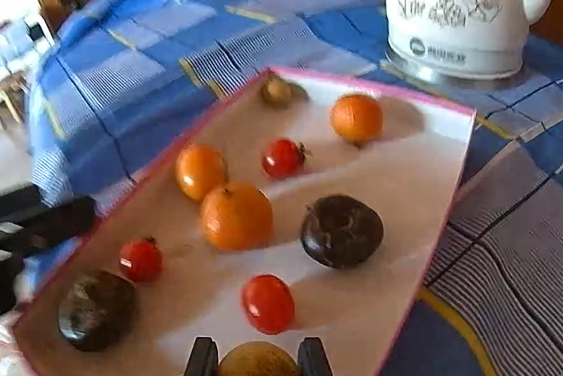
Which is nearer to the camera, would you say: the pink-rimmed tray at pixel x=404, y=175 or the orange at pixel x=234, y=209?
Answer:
orange
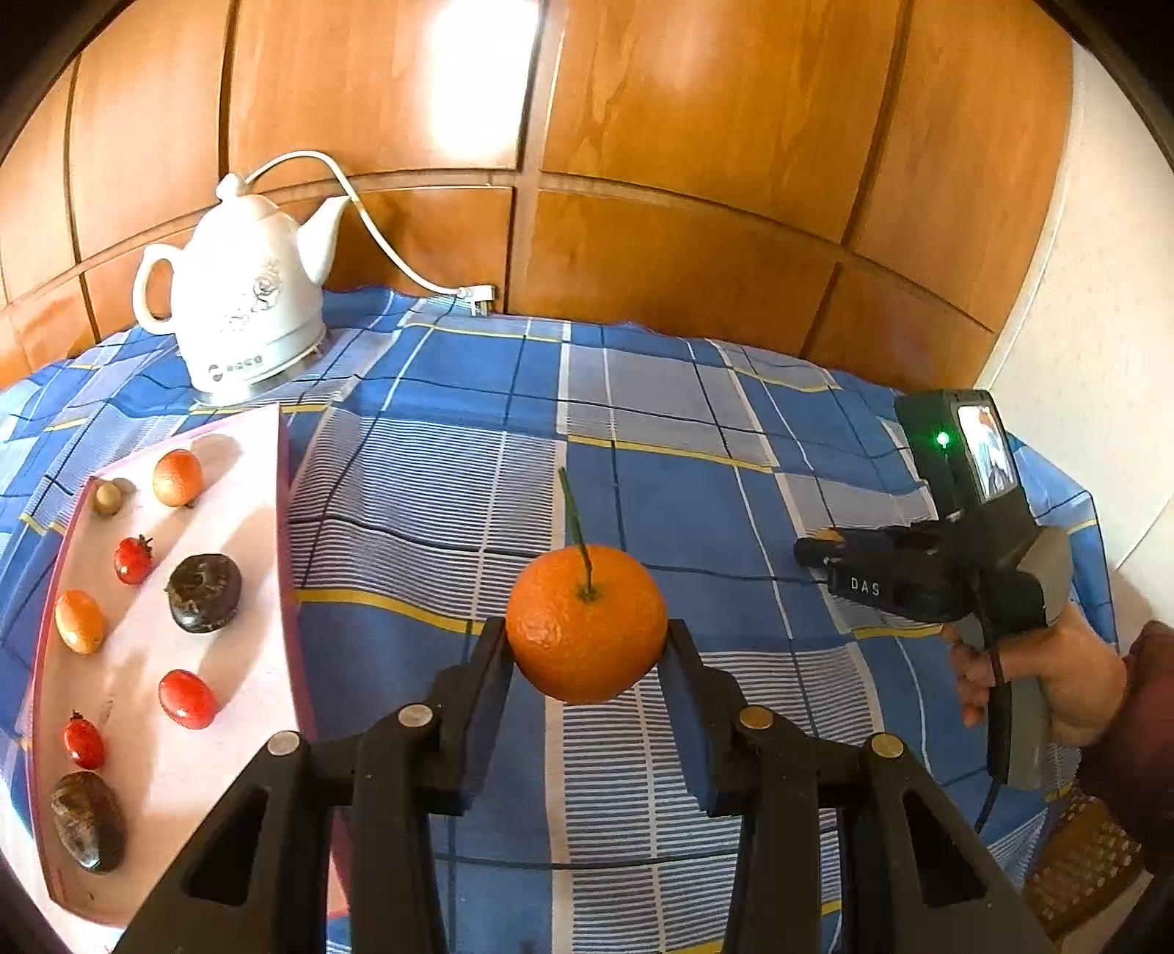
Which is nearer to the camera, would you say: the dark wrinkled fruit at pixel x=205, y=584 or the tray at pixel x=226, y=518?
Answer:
dark wrinkled fruit
